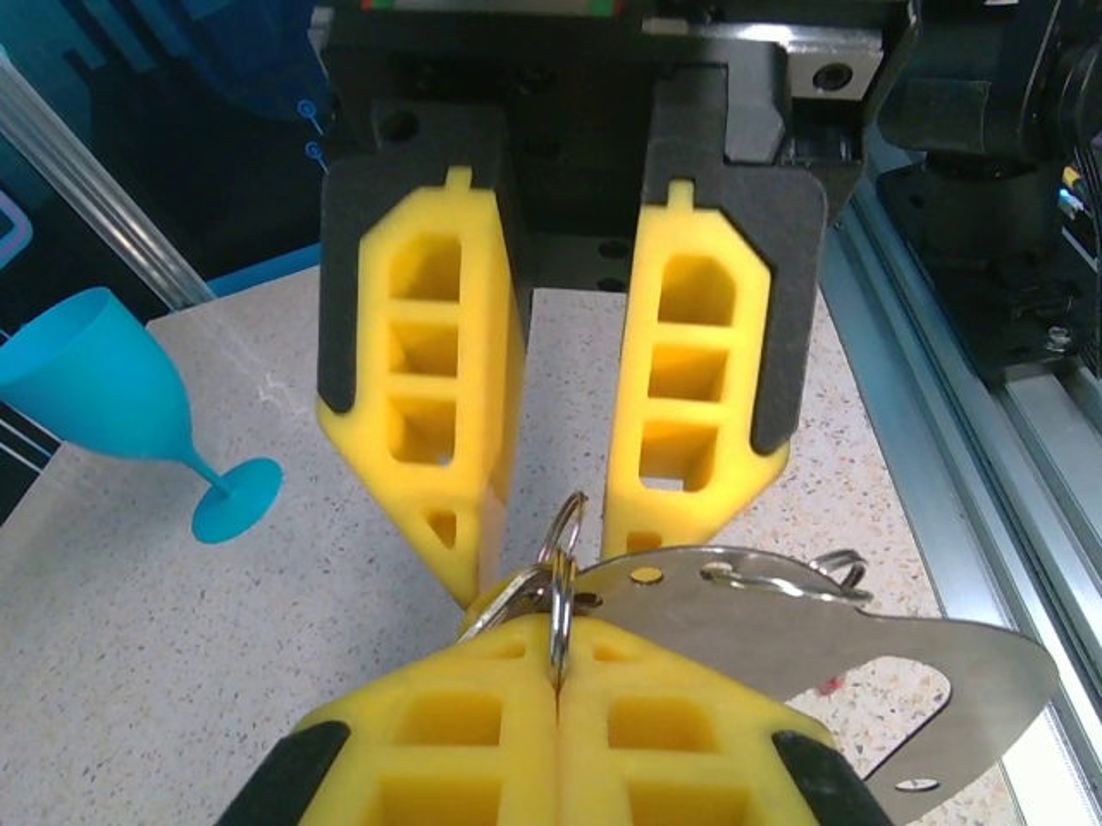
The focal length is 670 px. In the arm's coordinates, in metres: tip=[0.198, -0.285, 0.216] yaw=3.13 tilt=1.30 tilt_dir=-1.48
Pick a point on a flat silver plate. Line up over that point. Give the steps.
Flat silver plate: at (810, 646)
Going straight down, the gripper lands at: (560, 658)
Error right in the picture: about 0.033 m
Error up in the picture: about 0.003 m
Picture right, in the arm's axes = (cos(yaw), sin(yaw)) = (cos(3.13), sin(3.13)) = (-1.000, 0.012)
Picture up, in the arm's axes = (-sin(yaw), cos(yaw)) = (-0.012, -1.000)
Move = error right * picture right + error up * picture up = 0.033 * (-1.000, 0.012) + 0.003 * (-0.012, -1.000) = (-0.033, -0.003) m
New position = tip + move = (0.198, -0.285) + (-0.033, -0.003) = (0.165, -0.288) m
Length of the move = sqrt((-0.033)^2 + (-0.003)^2) = 0.033 m
Lined up before the move (within 0.02 m)? 0.033 >= 0.02, so no
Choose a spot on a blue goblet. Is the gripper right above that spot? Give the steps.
Blue goblet: at (104, 389)
Going straight down, the gripper lands at: (560, 658)
Error right in the picture: about -0.298 m
Error up in the picture: about 0.232 m
Picture right, in the arm's axes = (cos(yaw), sin(yaw)) = (cos(3.13), sin(3.13)) = (-1.000, 0.012)
Picture up, in the arm's axes = (-sin(yaw), cos(yaw)) = (-0.012, -1.000)
Move = error right * picture right + error up * picture up = -0.298 * (-1.000, 0.012) + 0.232 * (-0.012, -1.000) = (0.295, -0.236) m
New position = tip + move = (0.198, -0.285) + (0.295, -0.236) = (0.493, -0.521) m
Length of the move = sqrt(0.295^2 + (-0.236)^2) = 0.378 m
Lined up (within 0.02 m)? 0.378 >= 0.02, so no
